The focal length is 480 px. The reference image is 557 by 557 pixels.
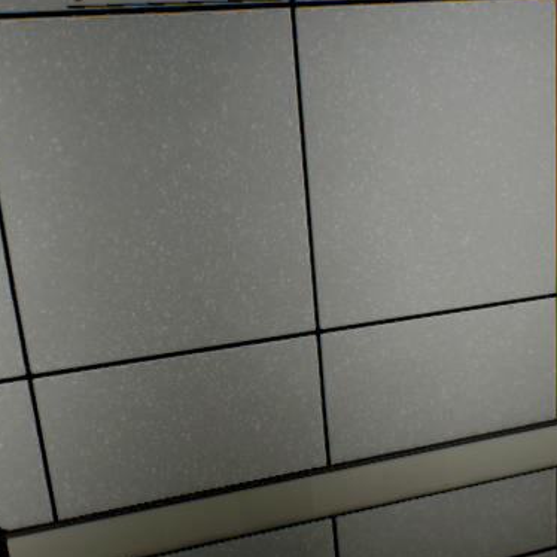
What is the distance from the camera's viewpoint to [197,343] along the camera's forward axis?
1.47m

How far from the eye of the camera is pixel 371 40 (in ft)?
5.18

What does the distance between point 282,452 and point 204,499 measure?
30 centimetres

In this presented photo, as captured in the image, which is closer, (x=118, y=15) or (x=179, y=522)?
(x=118, y=15)

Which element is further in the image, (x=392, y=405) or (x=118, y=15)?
(x=392, y=405)

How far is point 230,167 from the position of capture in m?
1.46

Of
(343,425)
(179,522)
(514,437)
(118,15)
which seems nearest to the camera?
(118,15)

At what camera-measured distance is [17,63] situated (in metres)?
1.24

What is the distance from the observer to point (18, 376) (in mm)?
1299

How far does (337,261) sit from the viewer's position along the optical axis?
161 centimetres

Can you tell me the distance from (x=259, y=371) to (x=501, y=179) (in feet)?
3.44

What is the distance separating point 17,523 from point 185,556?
0.55m

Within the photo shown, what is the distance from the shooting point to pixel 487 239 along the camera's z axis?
1.78 metres

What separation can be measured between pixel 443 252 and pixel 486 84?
56 cm

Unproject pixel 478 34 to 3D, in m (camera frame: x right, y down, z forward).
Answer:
(0.62, -0.78, 1.70)

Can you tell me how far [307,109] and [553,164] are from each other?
913mm

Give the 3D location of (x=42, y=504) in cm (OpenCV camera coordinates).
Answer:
(-73, 70, 135)

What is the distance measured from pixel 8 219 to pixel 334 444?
1.27 m

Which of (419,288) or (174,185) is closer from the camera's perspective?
(174,185)

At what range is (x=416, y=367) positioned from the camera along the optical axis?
1.74 m

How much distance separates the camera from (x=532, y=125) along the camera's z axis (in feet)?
5.90

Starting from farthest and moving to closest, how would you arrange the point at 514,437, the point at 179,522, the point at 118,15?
1. the point at 514,437
2. the point at 179,522
3. the point at 118,15

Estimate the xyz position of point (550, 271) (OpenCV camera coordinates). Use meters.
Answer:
(0.94, -0.02, 1.88)
